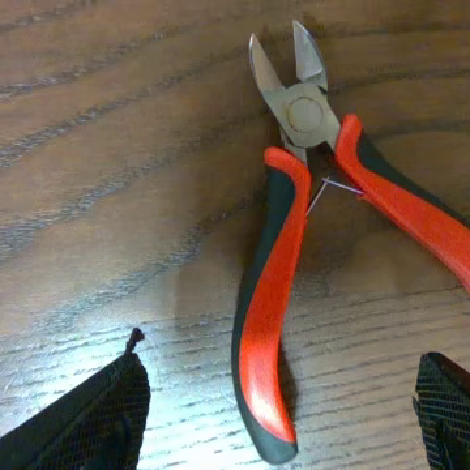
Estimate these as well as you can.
Operator: The pliers at (444, 233): still ahead of the fingertips after they advance 0.05m in the direction they face?
A: No B: Yes
Robot: A
Operator: Should the arm shift up or down, in the image from its camera, to be aimed at the pliers at (444, 233)?
A: down B: up
Robot: B
Operator: Where does the pliers at (444, 233) sit laterally compared with the fingertips?
A: 0.040m left B: 0.040m right
Robot: B
